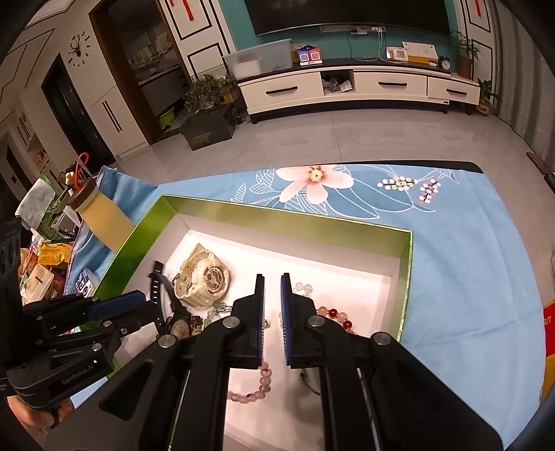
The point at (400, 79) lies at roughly 1071 mm from the camera.
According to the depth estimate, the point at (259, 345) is 71 mm from the camera.
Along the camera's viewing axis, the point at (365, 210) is 243 mm out.
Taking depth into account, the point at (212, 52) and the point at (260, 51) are 540 mm apart.
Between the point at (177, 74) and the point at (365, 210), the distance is 3781 mm.
